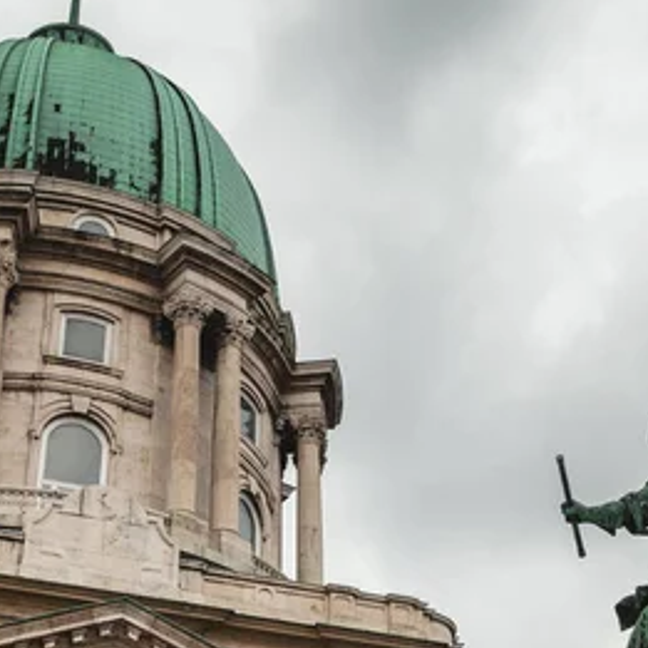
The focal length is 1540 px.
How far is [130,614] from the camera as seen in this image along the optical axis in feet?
95.3

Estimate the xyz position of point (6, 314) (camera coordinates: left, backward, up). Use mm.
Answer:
(8973, -43447, 270)

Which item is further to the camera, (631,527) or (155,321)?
(155,321)

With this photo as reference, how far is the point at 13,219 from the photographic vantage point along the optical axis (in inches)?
1724

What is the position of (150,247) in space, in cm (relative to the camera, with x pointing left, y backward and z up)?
(525, -4654, 231)

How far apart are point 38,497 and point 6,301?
6944 millimetres

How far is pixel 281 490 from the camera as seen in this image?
158 ft

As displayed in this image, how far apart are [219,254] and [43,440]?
837cm

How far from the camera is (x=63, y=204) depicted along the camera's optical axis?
46610 mm

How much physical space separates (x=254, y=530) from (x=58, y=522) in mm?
11714

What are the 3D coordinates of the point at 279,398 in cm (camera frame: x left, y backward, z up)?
(142, -4860, -237)

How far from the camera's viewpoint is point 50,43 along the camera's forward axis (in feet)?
172

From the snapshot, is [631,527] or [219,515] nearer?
[631,527]

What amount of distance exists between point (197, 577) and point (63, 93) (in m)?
21.5

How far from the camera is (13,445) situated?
40.9m

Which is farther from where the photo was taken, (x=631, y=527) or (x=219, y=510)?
(x=219, y=510)

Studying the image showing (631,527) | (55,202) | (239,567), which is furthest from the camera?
(55,202)

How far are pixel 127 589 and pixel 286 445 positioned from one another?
636 inches

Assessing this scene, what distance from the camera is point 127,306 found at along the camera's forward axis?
1777 inches

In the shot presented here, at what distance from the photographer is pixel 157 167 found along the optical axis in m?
49.7

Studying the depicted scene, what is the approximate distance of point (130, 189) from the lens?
4835cm

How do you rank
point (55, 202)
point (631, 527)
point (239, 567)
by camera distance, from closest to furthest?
1. point (631, 527)
2. point (239, 567)
3. point (55, 202)

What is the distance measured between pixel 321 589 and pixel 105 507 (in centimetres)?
525
